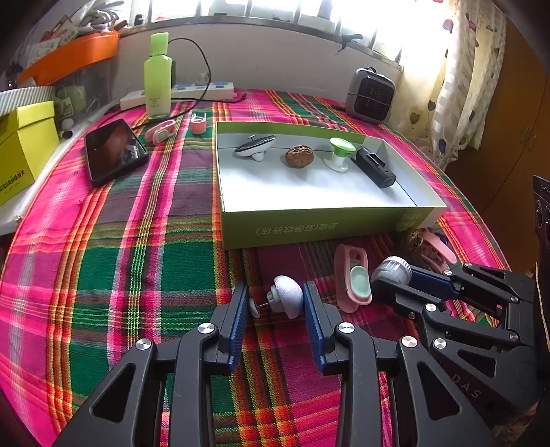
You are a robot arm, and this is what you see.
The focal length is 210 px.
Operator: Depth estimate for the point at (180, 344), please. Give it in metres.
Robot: 0.066 metres
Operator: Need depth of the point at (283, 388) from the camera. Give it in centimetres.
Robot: 9.4 centimetres
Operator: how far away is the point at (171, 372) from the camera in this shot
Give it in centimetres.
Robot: 6.3 centimetres
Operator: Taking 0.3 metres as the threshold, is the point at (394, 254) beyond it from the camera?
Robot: No
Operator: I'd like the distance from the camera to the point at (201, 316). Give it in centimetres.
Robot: 11.4 centimetres
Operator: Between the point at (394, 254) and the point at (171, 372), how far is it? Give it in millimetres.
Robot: 185 millimetres
